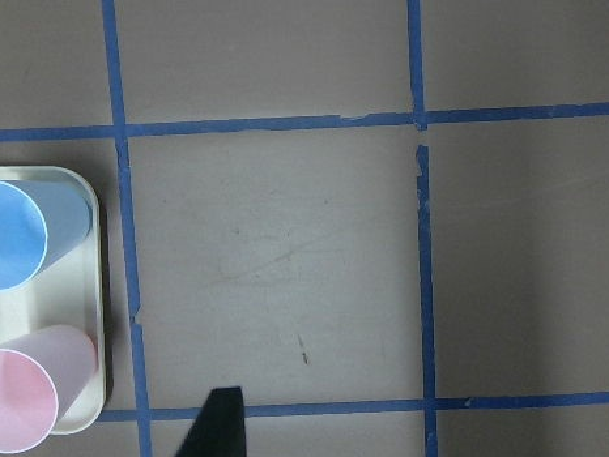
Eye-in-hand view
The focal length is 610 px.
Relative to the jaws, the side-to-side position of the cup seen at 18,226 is 0.298 m to the left.
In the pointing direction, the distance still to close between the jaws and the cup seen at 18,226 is 0.313 m.
